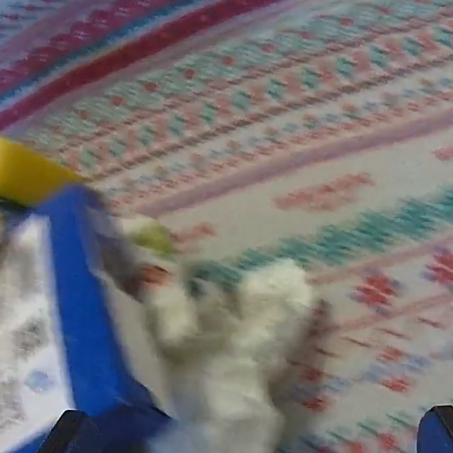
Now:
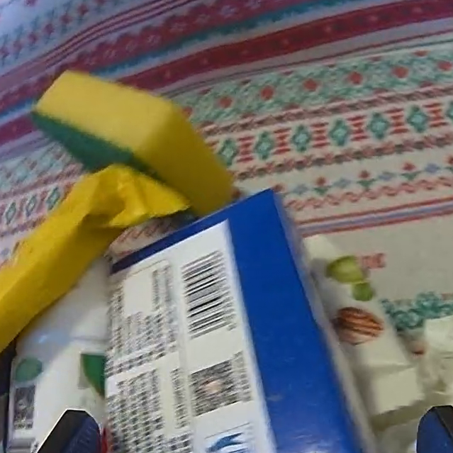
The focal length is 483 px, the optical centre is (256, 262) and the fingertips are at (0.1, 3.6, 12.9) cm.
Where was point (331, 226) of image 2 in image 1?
[170, 206]
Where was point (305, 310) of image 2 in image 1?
[88, 276]
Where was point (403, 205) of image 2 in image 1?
[227, 177]
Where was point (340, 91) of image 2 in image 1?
[176, 88]
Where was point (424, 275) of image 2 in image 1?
[246, 234]
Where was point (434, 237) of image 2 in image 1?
[254, 200]
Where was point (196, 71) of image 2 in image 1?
[62, 92]
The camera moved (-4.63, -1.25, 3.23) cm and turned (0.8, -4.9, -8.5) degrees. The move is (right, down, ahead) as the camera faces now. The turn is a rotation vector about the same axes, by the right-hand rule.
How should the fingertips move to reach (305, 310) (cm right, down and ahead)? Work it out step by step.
Same point in image 1: (88, 276)
Lens distortion: small
With the camera's turn undone = (88, 276) rotated by (-0.8, 4.9, 8.5) degrees = (132, 261)
Parallax in x = 132 - 305 = -173 px
Pixels from centre = 132 - 256 = -124 px
Depth = (focal length · move right - pixels from centre · move ahead) / parallax = (483 · (-4.63) - (-124) · 3.23) / (-173) = (-2236.29 - (-400.52)) / (-173) = -1835.77 / (-173) = 10.6 cm
Right of the camera = (x - centre x) · depth / focal length = (305 - 256) · 10.6 / 483 = 1.1 cm
Down from the camera = (y - centre y) · depth / focal length = (310 - 262) · 10.6 / 483 = 1.1 cm
From the fingertips = (right, down, depth) - fingertips = (1.1, 1.1, 10.6) - (0.1, 3.6, 12.9) = (1.0, -2.5, -2.3) cm
Is that point where the fingertips would close? no
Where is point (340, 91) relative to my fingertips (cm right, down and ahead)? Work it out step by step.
Same point in image 1: (176, 88)
Lens distortion: too large to triangulate
Depth by eye ≈ 20.4 cm
Right of the camera ≈ 3.8 cm
Down from the camera ≈ -7.6 cm
From the fingertips = (right, down, depth) - fingertips = (3.8, -7.6, 20.4) - (0.1, 3.6, 12.9) = (3.7, -11.2, 7.5) cm
Is that point where the fingertips would close? no
